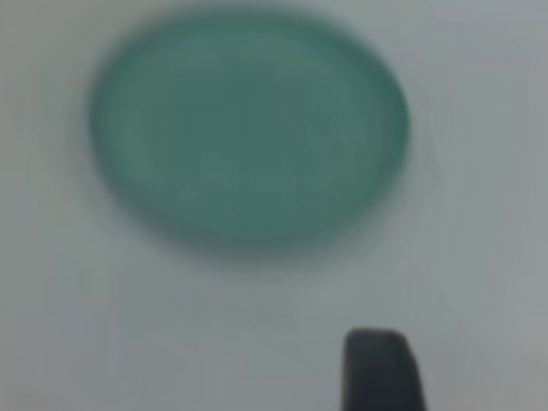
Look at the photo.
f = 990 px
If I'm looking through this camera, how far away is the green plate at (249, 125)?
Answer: around 25.0 in
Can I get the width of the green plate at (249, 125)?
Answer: around 8.0 in
